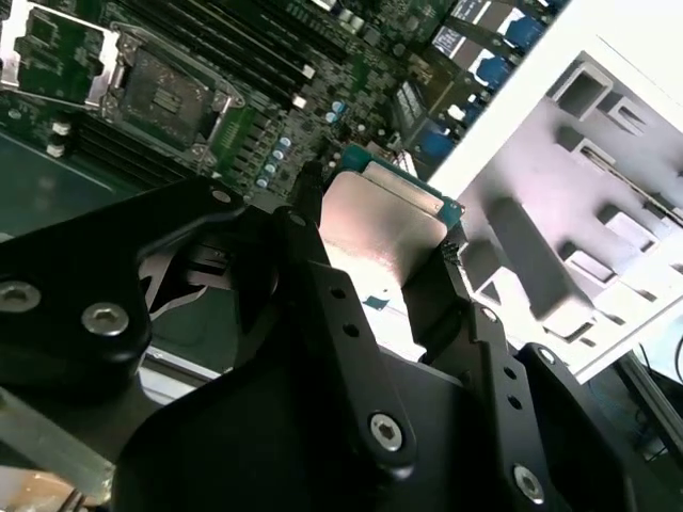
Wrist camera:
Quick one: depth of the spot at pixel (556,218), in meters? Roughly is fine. About 0.38 m.
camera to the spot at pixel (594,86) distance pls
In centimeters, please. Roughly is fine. About 29 cm.
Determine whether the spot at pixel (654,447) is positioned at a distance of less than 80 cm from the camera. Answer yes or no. No.
